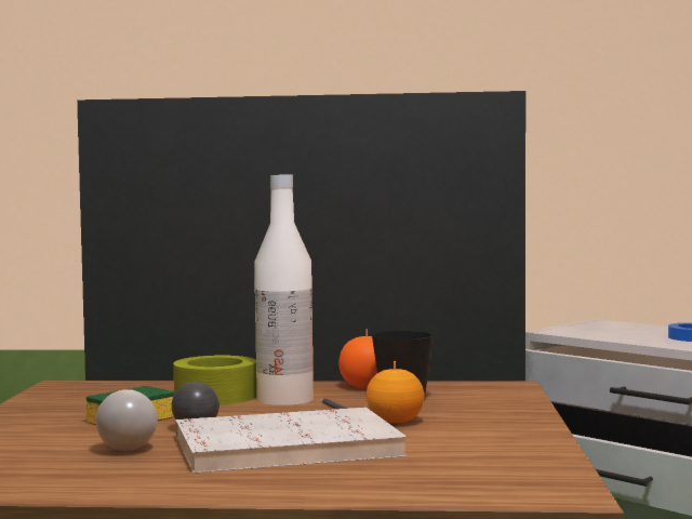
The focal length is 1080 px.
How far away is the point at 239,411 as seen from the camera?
54.10 inches

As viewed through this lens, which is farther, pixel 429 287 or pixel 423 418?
pixel 429 287

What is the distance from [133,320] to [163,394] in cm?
54.1

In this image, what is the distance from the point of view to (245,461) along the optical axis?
1.100 m

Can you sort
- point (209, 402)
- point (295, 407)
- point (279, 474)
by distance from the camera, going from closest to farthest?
point (279, 474)
point (209, 402)
point (295, 407)

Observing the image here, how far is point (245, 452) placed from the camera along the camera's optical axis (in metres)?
1.099

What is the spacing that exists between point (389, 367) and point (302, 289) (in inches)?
6.00

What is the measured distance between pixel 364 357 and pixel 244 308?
1.336 ft

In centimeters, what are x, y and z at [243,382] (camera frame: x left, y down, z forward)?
(13.6, 16.3, 142.9)

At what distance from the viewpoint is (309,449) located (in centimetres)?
111.7

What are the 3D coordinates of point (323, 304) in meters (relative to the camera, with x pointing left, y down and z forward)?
(0.038, 0.076, 1.824)

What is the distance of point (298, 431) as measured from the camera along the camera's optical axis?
1.168 metres

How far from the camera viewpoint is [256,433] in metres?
1.164

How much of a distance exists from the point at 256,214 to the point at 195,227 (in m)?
0.108

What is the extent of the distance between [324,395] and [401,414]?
221mm

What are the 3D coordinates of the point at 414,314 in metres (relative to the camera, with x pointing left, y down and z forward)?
(-0.116, 0.092, 1.817)

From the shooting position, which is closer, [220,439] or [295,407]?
[220,439]

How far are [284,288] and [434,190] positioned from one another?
0.485 m

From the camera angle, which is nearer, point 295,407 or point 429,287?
point 295,407

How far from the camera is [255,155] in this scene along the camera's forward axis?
5.944ft

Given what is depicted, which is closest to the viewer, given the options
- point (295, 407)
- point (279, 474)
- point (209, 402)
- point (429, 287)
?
point (279, 474)

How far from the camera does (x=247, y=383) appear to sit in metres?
1.434

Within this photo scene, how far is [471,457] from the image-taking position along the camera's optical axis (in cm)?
113.8
